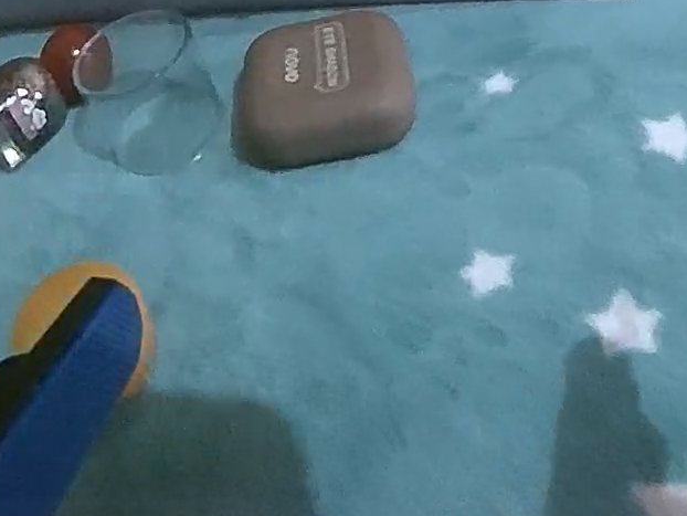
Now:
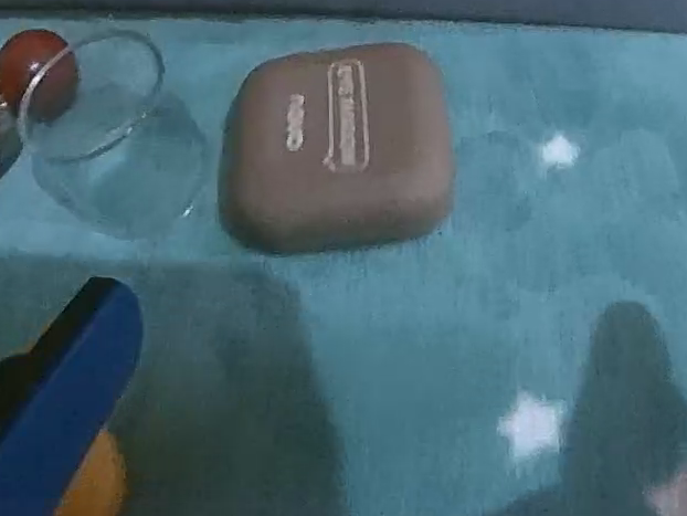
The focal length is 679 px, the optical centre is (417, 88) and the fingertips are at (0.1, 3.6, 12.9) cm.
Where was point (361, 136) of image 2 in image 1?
[342, 67]
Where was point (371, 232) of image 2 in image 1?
[352, 141]
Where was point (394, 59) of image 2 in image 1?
[366, 20]
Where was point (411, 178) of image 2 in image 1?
[381, 92]
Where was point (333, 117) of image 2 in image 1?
[320, 58]
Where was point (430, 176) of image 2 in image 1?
[396, 92]
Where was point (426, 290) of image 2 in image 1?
[396, 181]
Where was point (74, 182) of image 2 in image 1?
[109, 139]
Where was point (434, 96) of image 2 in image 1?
[397, 44]
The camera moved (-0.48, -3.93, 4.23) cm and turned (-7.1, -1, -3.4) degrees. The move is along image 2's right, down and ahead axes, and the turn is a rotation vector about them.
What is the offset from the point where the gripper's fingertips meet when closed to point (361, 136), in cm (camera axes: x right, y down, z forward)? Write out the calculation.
Match in image 1: (342, 67)
Lens distortion: small
With the camera's turn undone = (342, 67) rotated by (7.1, 1, 3.4) degrees = (357, -22)
Shift in y = -22 - 136 = -158 px
Pixels from centre = -22 - 88 = -110 px
Depth = (focal length · move down - pixels from centre · move ahead) / shift = (679 · (-3.93) - (-110) · 4.23) / (-158) = (-2668.47 - (-465.3)) / (-158) = -2203.17 / (-158) = 13.9 cm
Right of the camera = (x - centre x) · depth / focal length = (361 - 417) · 13.9 / 679 = -1.1 cm
Down from the camera = (y - centre y) · depth / focal length = (136 - 88) · 13.9 / 679 = 1.0 cm
Offset = (right, down, depth) - fingertips = (-1.1, 1.0, 13.9) - (0.1, 3.6, 12.9) = (-1.2, -2.6, 1.0) cm
Would the fingertips close on that exact spot? no
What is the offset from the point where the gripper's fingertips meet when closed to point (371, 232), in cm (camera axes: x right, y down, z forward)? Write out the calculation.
Match in image 1: (352, 141)
Lens distortion: small
With the camera's turn undone = (352, 141) rotated by (7.1, 1, 3.4) degrees = (364, 53)
Shift in y = 53 - 232 = -179 px
Pixels from centre = 53 - 88 = -35 px
Depth = (focal length · move down - pixels from centre · move ahead) / shift = (679 · (-3.93) - (-35) · 4.23) / (-179) = (-2668.47 - (-148.05)) / (-179) = -2520.42 / (-179) = 14.1 cm
Right of the camera = (x - centre x) · depth / focal length = (371 - 417) · 14.1 / 679 = -1.0 cm
Down from the camera = (y - centre y) · depth / focal length = (232 - 88) · 14.1 / 679 = 3.0 cm
Offset = (right, down, depth) - fingertips = (-1.0, 3.0, 14.1) - (0.1, 3.6, 12.9) = (-1.1, -0.6, 1.2) cm
Would the fingertips close on that exact spot? maybe
